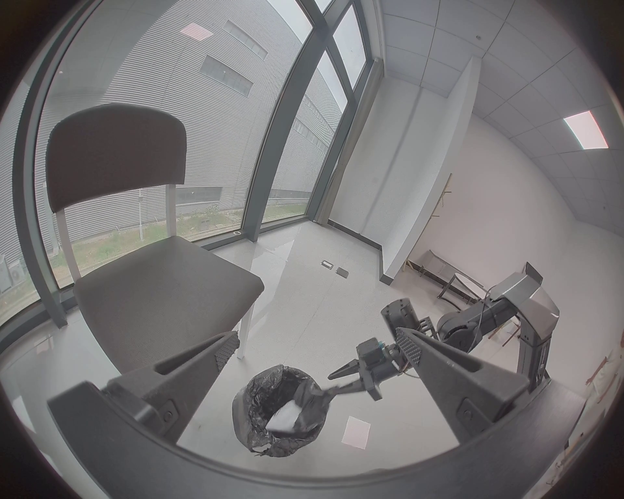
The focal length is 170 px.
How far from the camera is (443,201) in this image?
2202mm

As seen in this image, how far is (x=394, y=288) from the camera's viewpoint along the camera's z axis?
5.748ft

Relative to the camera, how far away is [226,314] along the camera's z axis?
312mm

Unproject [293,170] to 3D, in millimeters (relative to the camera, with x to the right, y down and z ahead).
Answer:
(-206, -912, 1812)

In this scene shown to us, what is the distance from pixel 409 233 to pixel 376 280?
609 mm

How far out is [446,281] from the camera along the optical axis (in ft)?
7.665

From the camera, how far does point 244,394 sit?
33.2 cm

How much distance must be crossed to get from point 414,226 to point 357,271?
2.469ft

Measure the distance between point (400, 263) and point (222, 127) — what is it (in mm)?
1934

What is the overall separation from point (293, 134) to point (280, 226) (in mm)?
1057

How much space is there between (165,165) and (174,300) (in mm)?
359

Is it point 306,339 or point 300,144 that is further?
point 300,144

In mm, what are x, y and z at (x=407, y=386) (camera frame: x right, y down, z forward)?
(538, 773, 707)

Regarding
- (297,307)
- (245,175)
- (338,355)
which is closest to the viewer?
(338,355)

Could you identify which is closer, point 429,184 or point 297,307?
point 297,307

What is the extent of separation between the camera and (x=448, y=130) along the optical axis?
1274mm

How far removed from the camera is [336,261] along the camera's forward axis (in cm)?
182.1

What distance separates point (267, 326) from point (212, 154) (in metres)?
1.070

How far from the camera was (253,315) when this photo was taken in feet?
2.770

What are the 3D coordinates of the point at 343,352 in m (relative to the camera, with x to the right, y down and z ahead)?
(0.170, 0.560, 0.827)

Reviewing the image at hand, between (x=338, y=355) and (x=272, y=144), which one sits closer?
(x=338, y=355)

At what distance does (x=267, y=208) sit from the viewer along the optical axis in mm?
1720

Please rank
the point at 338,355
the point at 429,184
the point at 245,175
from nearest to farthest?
the point at 338,355 < the point at 245,175 < the point at 429,184
